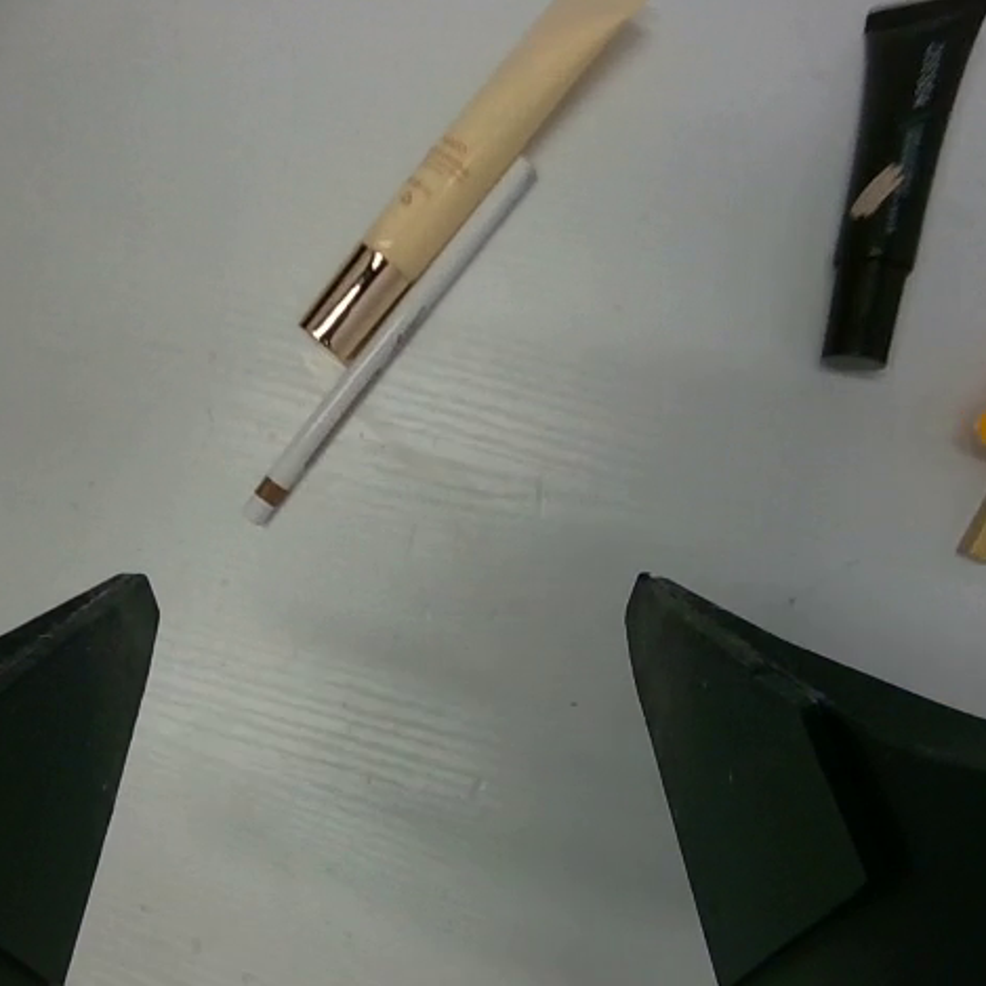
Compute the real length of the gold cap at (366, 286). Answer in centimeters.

2.8cm.

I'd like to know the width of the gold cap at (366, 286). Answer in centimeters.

1.8cm.

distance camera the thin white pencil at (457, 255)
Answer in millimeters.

229mm.

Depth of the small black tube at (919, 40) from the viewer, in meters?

0.203m.

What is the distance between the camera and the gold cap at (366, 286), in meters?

0.223m.

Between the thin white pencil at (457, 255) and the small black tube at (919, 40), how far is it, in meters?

0.125m.

